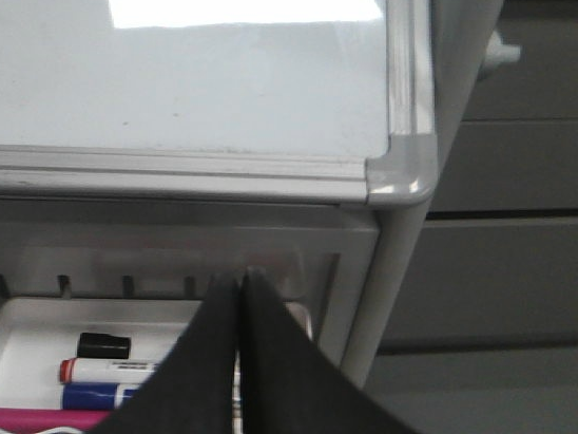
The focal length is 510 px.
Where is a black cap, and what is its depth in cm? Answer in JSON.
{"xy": [102, 345], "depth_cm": 32.7}
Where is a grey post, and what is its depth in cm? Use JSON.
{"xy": [451, 85], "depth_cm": 23.4}
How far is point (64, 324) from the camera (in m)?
0.338
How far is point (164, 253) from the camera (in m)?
0.321
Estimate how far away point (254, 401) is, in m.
0.078
